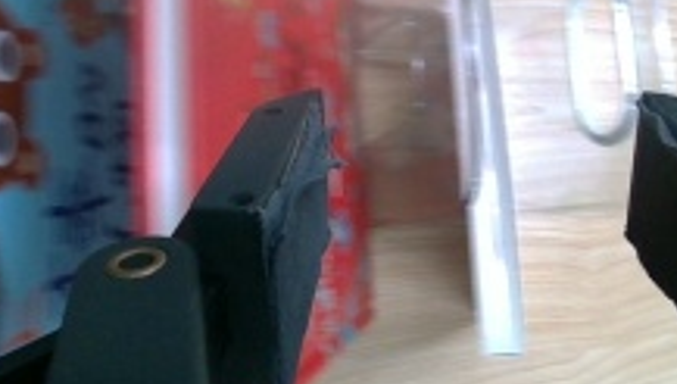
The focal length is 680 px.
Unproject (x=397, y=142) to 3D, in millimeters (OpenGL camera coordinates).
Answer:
(34, 28, -372)

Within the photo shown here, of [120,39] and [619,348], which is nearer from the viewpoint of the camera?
[120,39]

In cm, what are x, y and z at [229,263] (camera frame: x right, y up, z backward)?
(-1.1, -0.8, -7.6)

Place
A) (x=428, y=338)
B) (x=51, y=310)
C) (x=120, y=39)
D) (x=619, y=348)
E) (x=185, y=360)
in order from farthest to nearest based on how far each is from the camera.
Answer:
(x=619, y=348) → (x=428, y=338) → (x=120, y=39) → (x=51, y=310) → (x=185, y=360)

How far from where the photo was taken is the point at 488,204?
26.2cm

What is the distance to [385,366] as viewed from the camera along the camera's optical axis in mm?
373

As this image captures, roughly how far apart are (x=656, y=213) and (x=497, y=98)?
0.17m

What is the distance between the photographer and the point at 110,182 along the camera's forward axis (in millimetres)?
208

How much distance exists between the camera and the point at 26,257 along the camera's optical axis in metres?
0.16

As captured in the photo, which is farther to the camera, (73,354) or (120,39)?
(120,39)

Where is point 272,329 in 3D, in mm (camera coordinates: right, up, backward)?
(-7, -15, -80)

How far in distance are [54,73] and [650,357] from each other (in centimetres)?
39.6

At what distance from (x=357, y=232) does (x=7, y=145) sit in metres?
0.20

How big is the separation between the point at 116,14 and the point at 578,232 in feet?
1.02

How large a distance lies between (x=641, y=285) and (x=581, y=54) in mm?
194

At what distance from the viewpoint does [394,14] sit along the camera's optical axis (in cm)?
37.3

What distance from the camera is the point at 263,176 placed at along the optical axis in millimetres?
80

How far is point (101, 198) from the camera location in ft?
0.66

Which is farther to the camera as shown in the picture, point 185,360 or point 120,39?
point 120,39

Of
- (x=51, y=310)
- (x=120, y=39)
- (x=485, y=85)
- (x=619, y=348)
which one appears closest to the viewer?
(x=51, y=310)

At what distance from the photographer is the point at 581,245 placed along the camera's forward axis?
42.0 centimetres

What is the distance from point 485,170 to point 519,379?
18.8 cm

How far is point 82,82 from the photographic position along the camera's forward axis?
0.19 m
